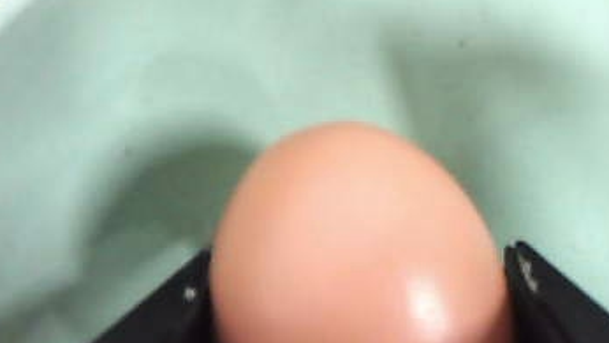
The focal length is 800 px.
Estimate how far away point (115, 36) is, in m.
0.115
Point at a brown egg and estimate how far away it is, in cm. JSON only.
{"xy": [359, 285], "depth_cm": 9.9}
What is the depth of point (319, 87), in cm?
14.3
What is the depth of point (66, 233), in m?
0.126
